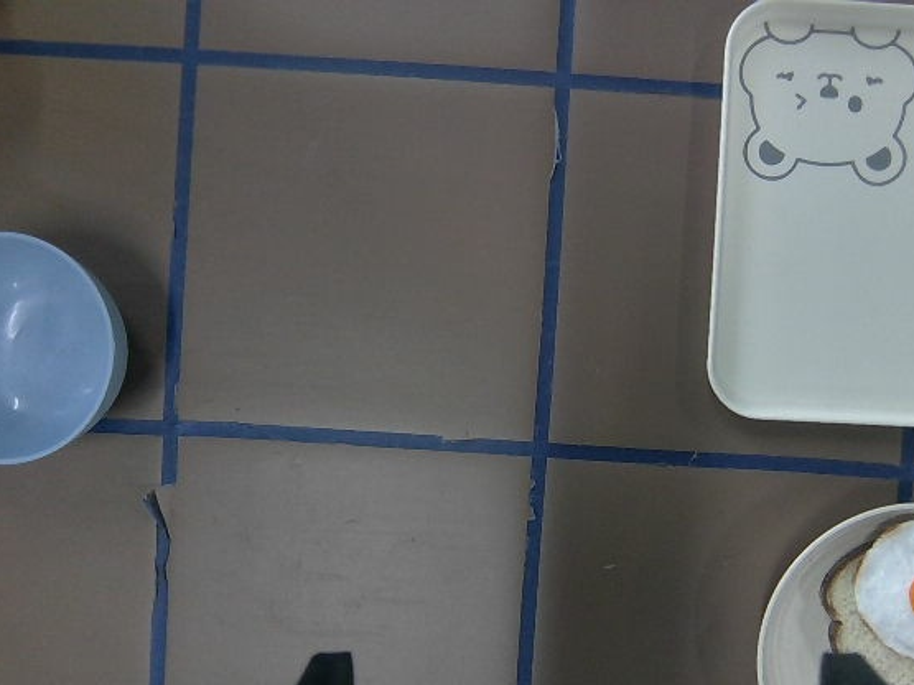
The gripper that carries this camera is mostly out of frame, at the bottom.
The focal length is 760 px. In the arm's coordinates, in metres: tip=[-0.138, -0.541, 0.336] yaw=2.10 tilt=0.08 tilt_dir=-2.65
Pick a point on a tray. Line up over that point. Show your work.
Tray: at (876, 280)
Where the gripper would land: (539, 473)
Error right in the image ≈ 0.221 m
Error up in the image ≈ 0.124 m
Image right, in the arm's axes = (cos(yaw), sin(yaw)) = (cos(2.10), sin(2.10)) = (-0.505, 0.863)
Image up, in the arm's axes = (-sin(yaw), cos(yaw)) = (-0.863, -0.505)
Move = error right * image right + error up * image up = 0.221 * (-0.505, 0.863) + 0.124 * (-0.863, -0.505) = (-0.219, 0.128) m
Goal = tip + move = (-0.138, -0.541) + (-0.219, 0.128) = (-0.357, -0.413) m
Length of the move = sqrt((-0.219)^2 + 0.128^2) = 0.254 m
Already lined up (within 0.02 m)? 0.254 >= 0.02, so no
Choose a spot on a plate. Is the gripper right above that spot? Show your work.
Plate: at (792, 638)
Where the gripper would land: (539, 473)
Error right in the image ≈ 0.164 m
Error up in the image ≈ -0.108 m
Image right, in the arm's axes = (cos(yaw), sin(yaw)) = (cos(2.10), sin(2.10)) = (-0.505, 0.863)
Image up, in the arm's axes = (-sin(yaw), cos(yaw)) = (-0.863, -0.505)
Move = error right * image right + error up * image up = 0.164 * (-0.505, 0.863) + (-0.108) * (-0.863, -0.505) = (0.010, 0.196) m
Goal = tip + move = (-0.138, -0.541) + (0.010, 0.196) = (-0.128, -0.345) m
Length of the move = sqrt(0.010^2 + 0.196^2) = 0.196 m
Lined up (within 0.02 m)? 0.196 >= 0.02, so no
